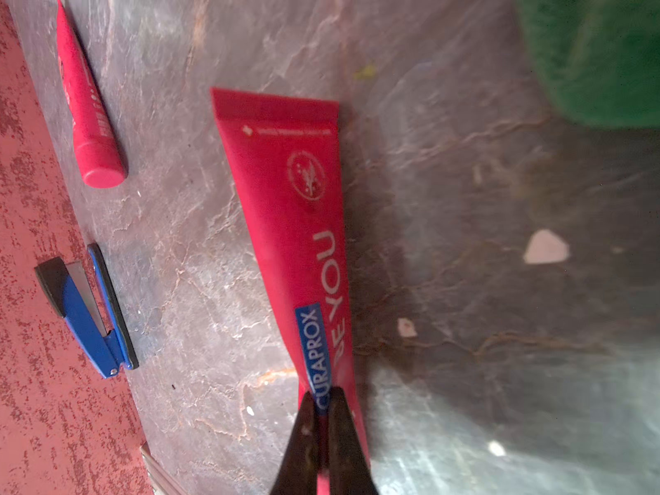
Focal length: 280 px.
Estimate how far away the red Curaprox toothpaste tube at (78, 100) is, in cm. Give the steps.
Actual size ≈ 13.2 cm
Opposite edges: (56, 35), (108, 187)
Apparent size = √((108 - 56)² + (187 - 35)²) = 161 px
Distance = focal length · actual size / apparent size = 280 · 13.2 / 161 = 23.0 cm
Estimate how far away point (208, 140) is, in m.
0.15
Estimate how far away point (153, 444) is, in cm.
39.6
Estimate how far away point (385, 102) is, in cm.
8.8
